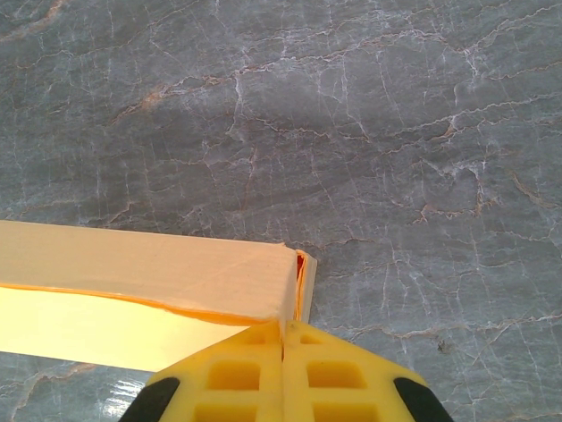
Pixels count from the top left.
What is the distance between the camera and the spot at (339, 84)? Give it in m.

Its depth is about 0.222m.

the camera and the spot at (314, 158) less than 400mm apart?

yep

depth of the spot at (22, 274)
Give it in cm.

I'd estimate 10.8cm.

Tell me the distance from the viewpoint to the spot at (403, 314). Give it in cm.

The spot at (403, 314) sits about 19.9cm away.

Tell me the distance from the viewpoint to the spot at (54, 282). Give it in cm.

That's 10.5cm.

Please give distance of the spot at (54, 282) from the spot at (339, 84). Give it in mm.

Approximately 188mm.

